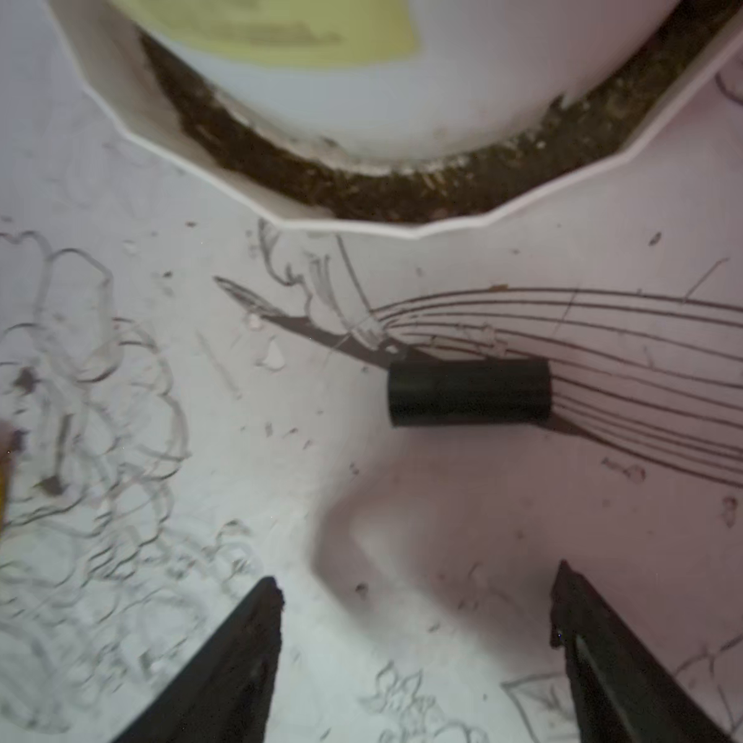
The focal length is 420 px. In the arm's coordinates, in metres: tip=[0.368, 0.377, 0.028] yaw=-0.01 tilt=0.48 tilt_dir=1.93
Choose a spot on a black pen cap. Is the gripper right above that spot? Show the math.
Black pen cap: pixel (469, 392)
Going straight down, the gripper lands at: (419, 578)
Offset right in the picture ≈ 0.013 m
Offset up in the picture ≈ 0.045 m
Picture right, in the arm's axes = (cos(yaw), sin(yaw)) = (cos(-0.01), sin(-0.01)) = (1.000, -0.010)
Picture up, in the arm's axes = (-sin(yaw), cos(yaw)) = (0.010, 1.000)
Move = offset right × picture right + offset up × picture up = 0.013 × (1.000, -0.010) + 0.045 × (0.010, 1.000) = (0.013, 0.045) m
Goal = tip + move = (0.368, 0.377) + (0.013, 0.045) = (0.381, 0.422) m
Distance to move = √(0.013² + 0.045²) = 0.047 m
Lined up (within 0.02 m)? 0.047 ≥ 0.02, so no
